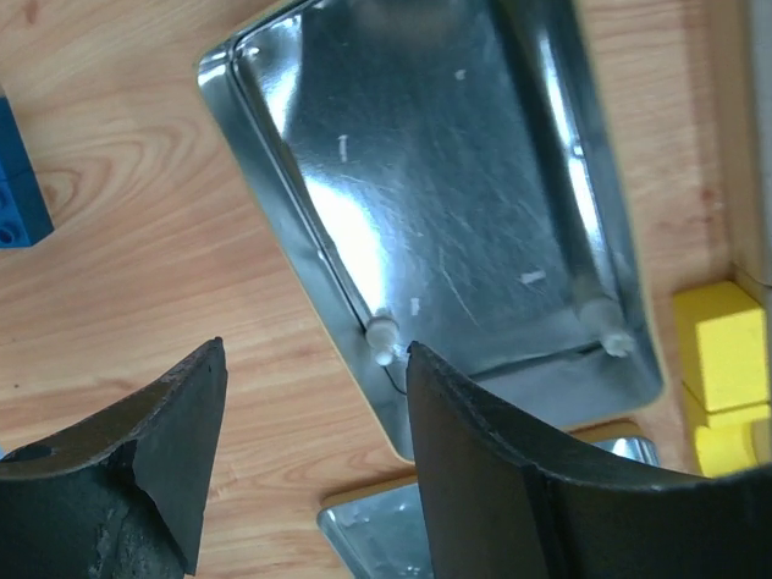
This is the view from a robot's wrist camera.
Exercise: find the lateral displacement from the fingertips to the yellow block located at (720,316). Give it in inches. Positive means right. +6.5
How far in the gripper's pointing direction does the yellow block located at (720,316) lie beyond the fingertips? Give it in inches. 1.8
